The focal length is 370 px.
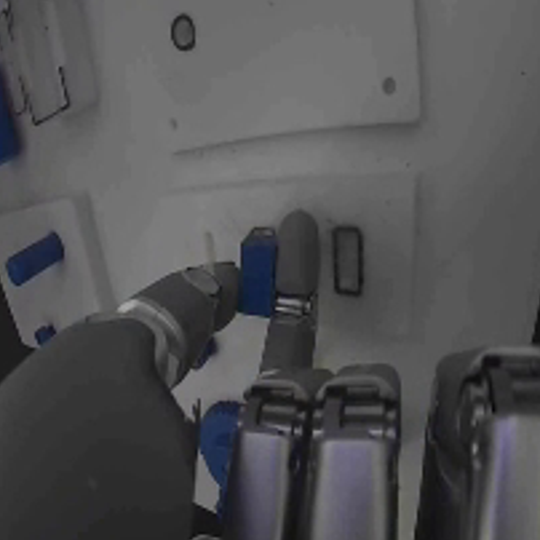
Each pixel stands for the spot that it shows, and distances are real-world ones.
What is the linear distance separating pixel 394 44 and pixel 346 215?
0.168 feet

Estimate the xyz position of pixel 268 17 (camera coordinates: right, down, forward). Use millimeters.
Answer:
(1, -73, 121)

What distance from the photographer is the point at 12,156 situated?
0.21 meters

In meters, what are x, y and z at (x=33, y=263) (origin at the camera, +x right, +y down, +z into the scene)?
(-0.140, -0.007, 0.187)

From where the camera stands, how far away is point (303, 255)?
126 mm

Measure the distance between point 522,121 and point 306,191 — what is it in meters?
0.08

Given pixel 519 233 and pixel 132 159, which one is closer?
pixel 519 233

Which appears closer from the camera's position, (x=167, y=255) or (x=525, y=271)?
(x=525, y=271)

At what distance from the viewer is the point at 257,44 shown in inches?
4.96

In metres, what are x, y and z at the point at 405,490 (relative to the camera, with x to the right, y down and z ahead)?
(0.074, 0.089, 0.170)

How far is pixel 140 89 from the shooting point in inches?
6.31

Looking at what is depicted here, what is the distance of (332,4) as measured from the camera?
112mm

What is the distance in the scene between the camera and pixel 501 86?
0.345 feet

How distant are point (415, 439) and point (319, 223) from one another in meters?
0.09

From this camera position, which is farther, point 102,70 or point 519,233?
point 102,70

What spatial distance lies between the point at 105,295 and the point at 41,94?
10.4 centimetres

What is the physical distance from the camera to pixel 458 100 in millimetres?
113

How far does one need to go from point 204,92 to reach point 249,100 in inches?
0.80

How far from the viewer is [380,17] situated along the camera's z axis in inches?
4.24

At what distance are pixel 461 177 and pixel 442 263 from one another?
1.05 inches

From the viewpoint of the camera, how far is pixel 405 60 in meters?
0.11
